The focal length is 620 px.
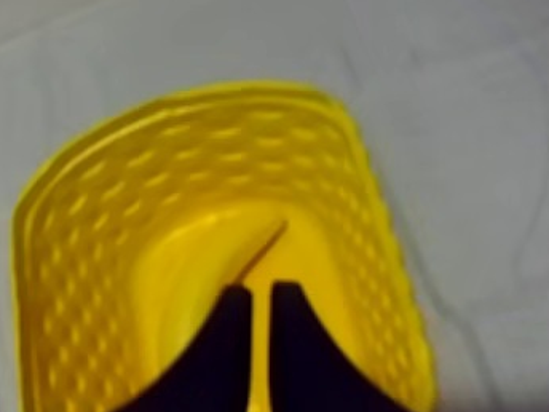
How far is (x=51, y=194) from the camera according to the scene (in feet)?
1.04

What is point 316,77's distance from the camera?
43.8 cm

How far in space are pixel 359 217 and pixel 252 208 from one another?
0.310ft

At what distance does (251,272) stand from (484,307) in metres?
0.14

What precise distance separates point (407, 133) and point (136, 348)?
0.22 meters

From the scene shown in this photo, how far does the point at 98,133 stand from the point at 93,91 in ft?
0.57

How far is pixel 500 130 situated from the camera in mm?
392

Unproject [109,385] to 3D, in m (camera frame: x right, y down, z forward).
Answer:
(-0.090, 0.098, 0.321)

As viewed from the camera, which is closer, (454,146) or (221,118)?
(221,118)

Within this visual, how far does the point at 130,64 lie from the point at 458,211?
0.28 metres

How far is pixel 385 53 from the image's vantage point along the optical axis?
43.8cm

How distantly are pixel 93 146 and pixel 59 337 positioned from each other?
10.3 cm

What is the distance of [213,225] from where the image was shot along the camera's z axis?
39.4 centimetres

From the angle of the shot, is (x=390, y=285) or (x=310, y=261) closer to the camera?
(x=390, y=285)

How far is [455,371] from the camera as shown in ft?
1.07

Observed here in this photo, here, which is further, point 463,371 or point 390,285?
point 463,371

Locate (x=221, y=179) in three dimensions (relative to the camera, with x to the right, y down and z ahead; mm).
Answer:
(-32, -16, 377)

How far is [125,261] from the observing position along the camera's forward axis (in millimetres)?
379

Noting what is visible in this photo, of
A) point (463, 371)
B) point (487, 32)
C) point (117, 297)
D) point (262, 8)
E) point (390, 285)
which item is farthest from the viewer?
point (262, 8)

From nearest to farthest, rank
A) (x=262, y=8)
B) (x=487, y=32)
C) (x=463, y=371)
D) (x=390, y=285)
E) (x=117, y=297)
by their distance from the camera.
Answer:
1. (x=390, y=285)
2. (x=463, y=371)
3. (x=117, y=297)
4. (x=487, y=32)
5. (x=262, y=8)

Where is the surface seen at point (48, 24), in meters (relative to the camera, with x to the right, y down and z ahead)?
(-0.208, -0.165, 0.526)

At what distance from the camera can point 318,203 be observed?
371 millimetres

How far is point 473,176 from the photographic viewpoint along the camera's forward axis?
380 millimetres
